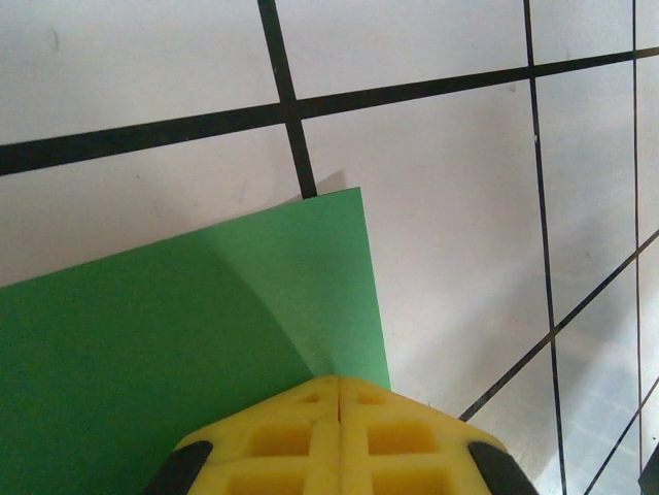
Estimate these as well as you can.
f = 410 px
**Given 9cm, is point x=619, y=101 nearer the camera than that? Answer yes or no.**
no

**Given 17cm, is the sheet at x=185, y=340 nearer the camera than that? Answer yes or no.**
yes

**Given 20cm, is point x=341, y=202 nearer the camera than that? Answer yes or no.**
yes

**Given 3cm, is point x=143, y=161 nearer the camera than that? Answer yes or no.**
no

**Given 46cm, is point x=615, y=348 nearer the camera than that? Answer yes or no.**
yes

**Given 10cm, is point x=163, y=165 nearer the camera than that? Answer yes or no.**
yes

